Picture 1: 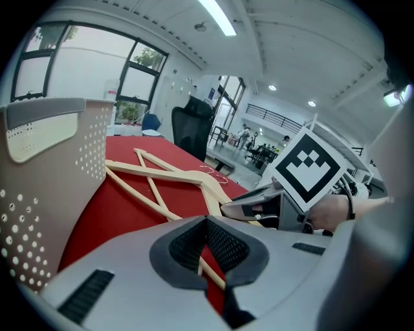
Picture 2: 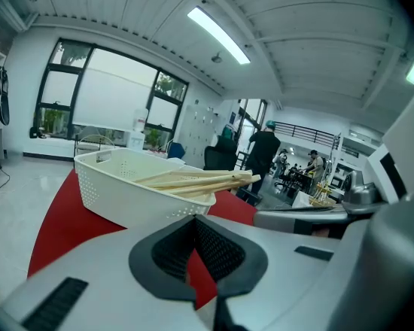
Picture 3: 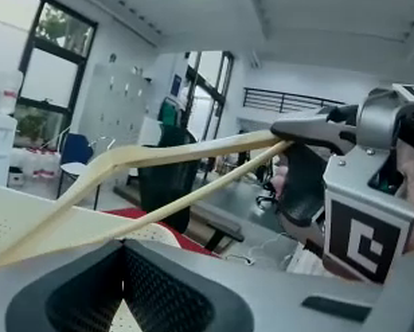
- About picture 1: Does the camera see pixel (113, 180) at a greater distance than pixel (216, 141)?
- no
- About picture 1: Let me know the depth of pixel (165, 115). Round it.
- approximately 216 cm
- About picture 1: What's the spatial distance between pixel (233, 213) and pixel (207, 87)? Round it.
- approximately 424 cm
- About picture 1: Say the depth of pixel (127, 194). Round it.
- approximately 15 cm
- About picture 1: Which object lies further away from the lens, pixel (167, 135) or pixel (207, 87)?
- pixel (207, 87)
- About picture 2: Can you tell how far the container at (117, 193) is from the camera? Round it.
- approximately 20 cm
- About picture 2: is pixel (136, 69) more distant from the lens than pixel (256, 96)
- no
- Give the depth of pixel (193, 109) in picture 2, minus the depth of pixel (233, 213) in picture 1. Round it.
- 248 cm
